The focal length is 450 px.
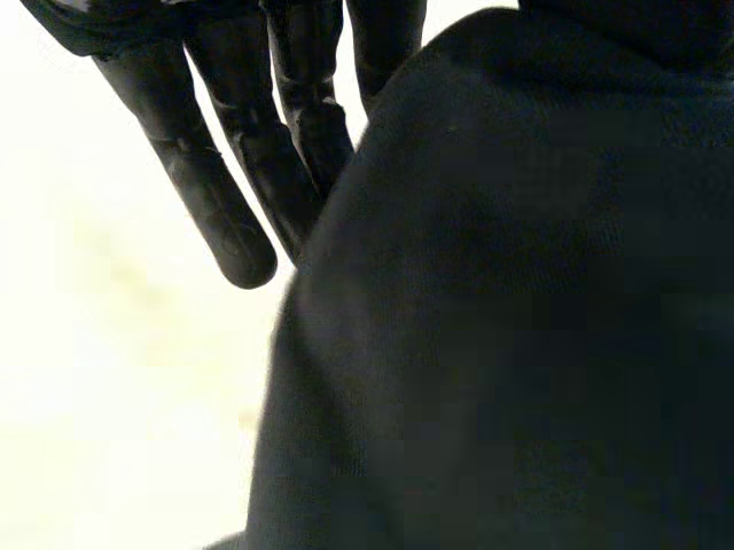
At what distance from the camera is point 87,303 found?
56.3 centimetres

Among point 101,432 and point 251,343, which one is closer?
point 101,432

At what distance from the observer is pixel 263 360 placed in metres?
0.65

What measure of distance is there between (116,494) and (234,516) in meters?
0.15

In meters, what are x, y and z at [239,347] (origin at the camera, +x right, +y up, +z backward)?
(-0.182, -0.098, -0.636)

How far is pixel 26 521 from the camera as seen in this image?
49.3 centimetres

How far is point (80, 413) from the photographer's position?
536 millimetres

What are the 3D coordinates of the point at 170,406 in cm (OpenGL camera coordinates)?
(-25.7, -16.6, -58.1)

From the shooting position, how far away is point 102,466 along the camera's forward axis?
1.751ft

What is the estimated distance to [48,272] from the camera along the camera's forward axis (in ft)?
1.81

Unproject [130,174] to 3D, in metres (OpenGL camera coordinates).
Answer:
(-0.329, 0.144, -0.619)

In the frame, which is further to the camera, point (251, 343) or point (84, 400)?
point (251, 343)

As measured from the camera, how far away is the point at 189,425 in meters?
0.59

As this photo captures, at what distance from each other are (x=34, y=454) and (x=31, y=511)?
0.06 metres

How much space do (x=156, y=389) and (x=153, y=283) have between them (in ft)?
0.46

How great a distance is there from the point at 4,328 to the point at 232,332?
0.854ft

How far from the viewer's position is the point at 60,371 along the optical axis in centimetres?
53.5

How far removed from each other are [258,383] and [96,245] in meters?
0.28

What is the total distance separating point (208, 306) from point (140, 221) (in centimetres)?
14.7

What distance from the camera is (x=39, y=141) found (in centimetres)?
57.6
